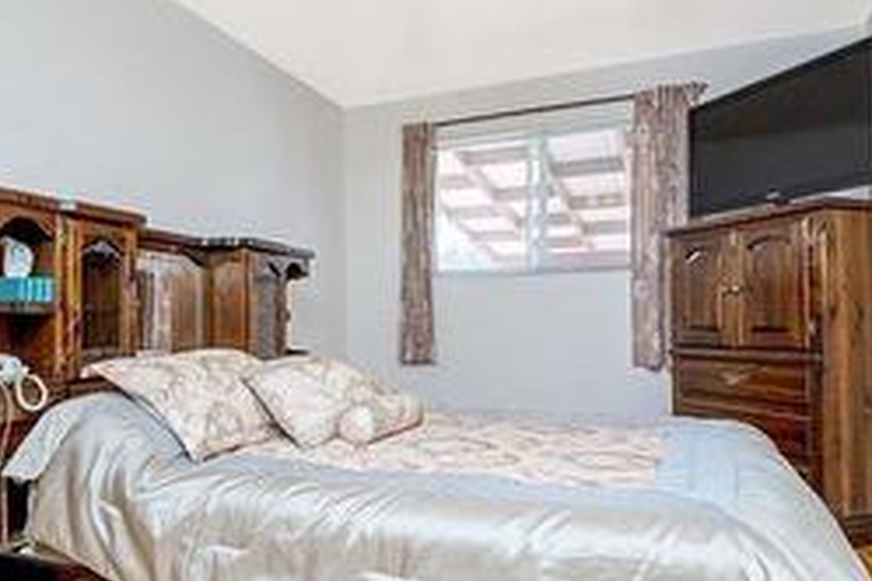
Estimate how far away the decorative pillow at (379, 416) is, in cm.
215.7
